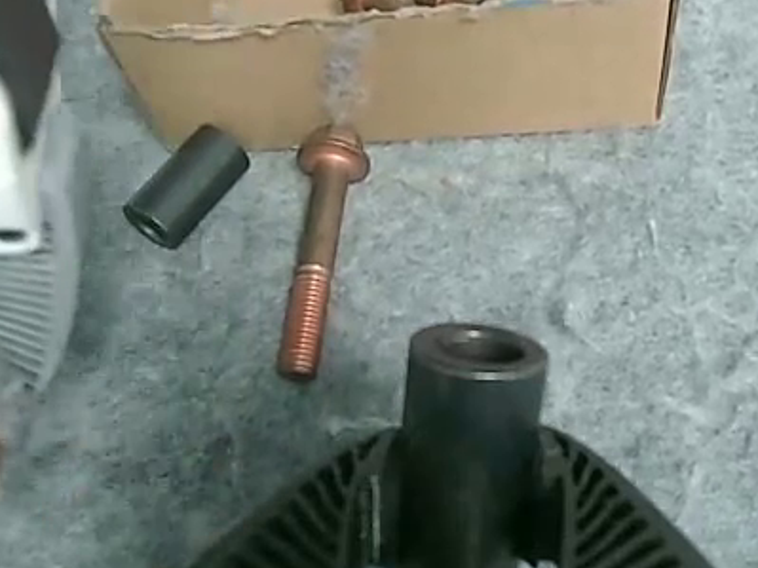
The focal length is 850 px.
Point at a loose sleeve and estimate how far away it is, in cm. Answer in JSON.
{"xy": [181, 187], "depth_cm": 23.9}
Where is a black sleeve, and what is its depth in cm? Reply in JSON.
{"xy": [473, 441], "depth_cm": 10.6}
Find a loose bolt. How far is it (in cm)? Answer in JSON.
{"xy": [320, 251], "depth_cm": 23.0}
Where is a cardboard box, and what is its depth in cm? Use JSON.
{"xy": [394, 71], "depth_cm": 23.5}
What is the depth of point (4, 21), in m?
0.120
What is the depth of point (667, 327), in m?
0.220
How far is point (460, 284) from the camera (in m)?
0.232
